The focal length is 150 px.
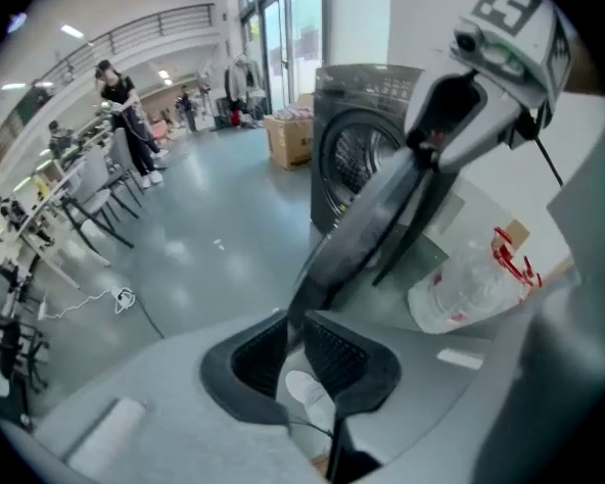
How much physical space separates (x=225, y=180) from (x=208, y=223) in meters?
0.628

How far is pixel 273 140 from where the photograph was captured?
142.1cm

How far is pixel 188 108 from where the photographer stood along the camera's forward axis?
127.09 inches

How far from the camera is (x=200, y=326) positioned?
60.7 centimetres

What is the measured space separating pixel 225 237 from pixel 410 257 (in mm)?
1207

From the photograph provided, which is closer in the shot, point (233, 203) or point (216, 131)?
point (233, 203)

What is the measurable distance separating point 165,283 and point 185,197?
0.907 metres

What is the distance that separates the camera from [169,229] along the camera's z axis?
38.35 inches

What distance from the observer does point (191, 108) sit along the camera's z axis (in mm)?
3290

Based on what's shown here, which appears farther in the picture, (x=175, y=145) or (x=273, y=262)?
(x=175, y=145)

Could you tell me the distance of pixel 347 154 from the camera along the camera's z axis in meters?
0.602

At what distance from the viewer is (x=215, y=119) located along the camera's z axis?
3009 millimetres

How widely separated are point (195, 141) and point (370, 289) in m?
4.032

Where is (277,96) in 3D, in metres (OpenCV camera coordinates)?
(-0.425, -2.670, 2.140)

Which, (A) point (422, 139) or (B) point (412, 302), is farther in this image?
(B) point (412, 302)

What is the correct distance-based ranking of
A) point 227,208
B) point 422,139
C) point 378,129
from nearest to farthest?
point 422,139 → point 378,129 → point 227,208

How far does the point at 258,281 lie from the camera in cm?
77.6

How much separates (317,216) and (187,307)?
35.69 inches

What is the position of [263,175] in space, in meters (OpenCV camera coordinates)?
(-0.396, -0.681, 1.451)

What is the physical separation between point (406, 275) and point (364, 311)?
0.353m

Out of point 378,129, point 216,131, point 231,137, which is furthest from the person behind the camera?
point 216,131

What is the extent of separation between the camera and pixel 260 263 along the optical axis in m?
0.840

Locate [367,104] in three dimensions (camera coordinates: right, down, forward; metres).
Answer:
(0.200, -0.407, 0.347)
